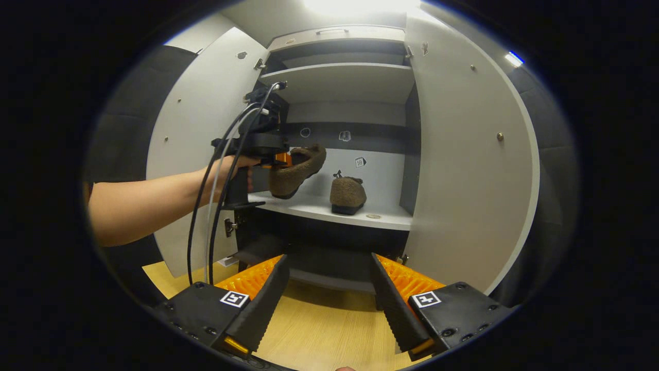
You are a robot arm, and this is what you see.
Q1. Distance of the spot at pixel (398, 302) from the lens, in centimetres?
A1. 6.6 centimetres

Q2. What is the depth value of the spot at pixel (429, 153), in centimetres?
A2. 27.1 centimetres

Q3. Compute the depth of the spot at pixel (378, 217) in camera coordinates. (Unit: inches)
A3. 14.7 inches

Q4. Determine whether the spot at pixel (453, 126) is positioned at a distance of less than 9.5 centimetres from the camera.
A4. No

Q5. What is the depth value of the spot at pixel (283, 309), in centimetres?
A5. 30.9 centimetres

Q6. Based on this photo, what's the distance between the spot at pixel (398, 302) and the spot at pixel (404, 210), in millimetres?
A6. 456 millimetres

